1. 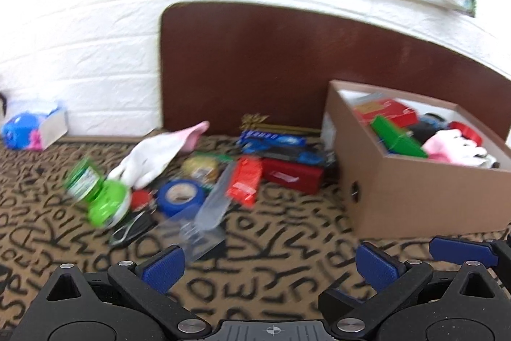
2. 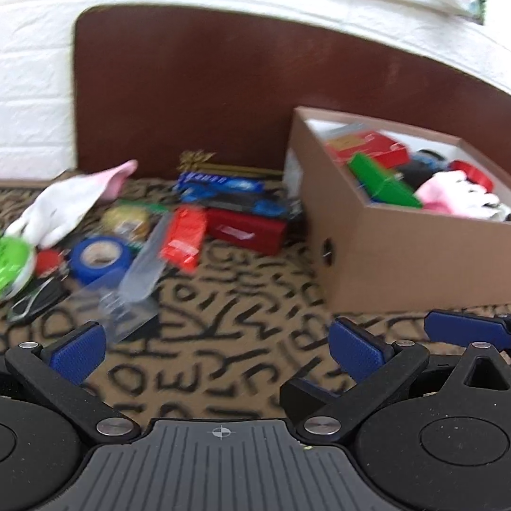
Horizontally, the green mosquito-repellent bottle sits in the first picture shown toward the left.
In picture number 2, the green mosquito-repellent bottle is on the left.
